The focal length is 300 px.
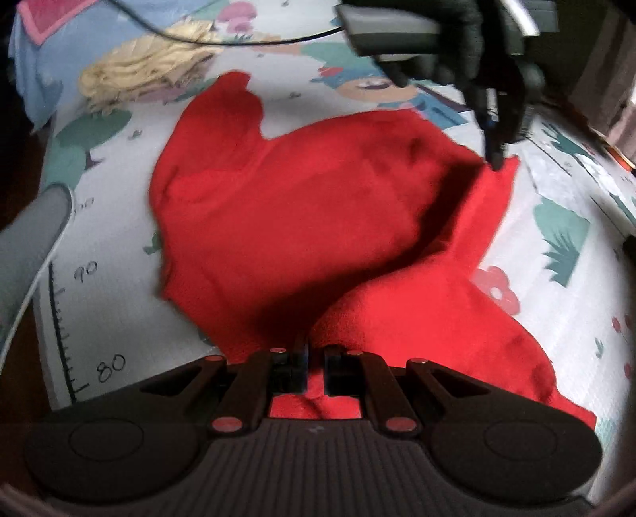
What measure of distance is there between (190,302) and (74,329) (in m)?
0.12

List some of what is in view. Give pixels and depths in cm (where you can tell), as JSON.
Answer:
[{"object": "blue cloth", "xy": [32, 60]}, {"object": "red knit garment", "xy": [302, 207], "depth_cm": 25.6}, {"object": "black cable", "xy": [246, 44]}, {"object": "printed play mat", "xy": [119, 278], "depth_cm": 21.2}, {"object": "pale yellow cloth", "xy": [147, 76], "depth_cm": 37.0}]

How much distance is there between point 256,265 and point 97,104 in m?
0.45

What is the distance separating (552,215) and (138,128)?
60.8 centimetres

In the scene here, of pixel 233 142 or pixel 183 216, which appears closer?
pixel 183 216

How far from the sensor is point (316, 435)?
0.175 feet

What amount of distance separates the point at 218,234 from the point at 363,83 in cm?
40.9

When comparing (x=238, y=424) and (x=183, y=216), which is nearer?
(x=238, y=424)

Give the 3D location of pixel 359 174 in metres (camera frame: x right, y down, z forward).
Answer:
(0.045, -0.096, 0.286)

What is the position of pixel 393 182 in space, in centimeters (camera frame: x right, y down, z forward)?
(8.0, -8.9, 28.5)

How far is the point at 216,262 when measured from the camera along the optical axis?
21.7 cm

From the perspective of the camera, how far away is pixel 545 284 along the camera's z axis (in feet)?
0.80

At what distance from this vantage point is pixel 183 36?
377 millimetres

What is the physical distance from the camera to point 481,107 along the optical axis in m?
0.23

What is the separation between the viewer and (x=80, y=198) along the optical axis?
0.26 metres

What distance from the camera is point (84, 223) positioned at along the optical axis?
0.24 m

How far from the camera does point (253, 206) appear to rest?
25.3cm

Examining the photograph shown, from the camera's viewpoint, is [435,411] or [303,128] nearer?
[435,411]
